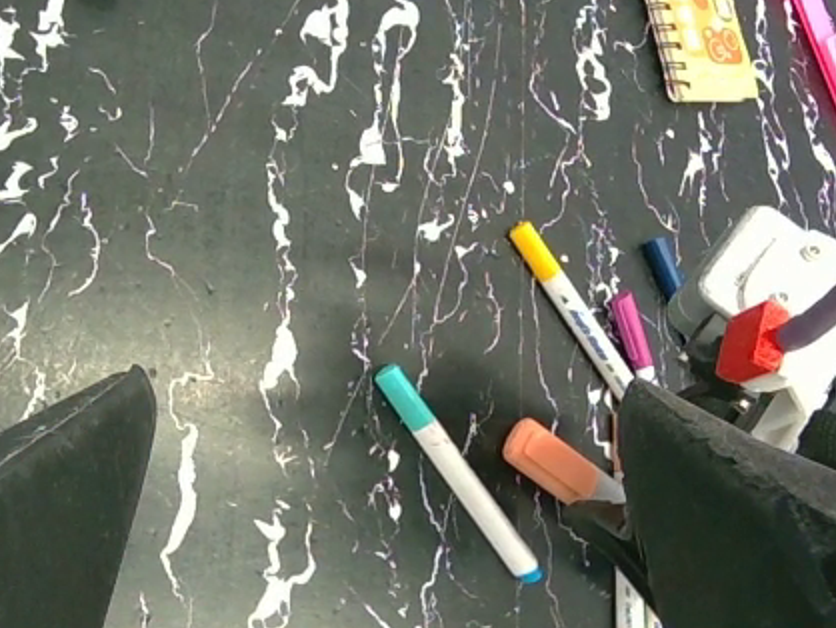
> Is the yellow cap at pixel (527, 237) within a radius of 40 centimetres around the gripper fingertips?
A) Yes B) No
A
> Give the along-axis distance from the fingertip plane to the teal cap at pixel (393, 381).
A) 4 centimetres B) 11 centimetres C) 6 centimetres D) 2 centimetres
B
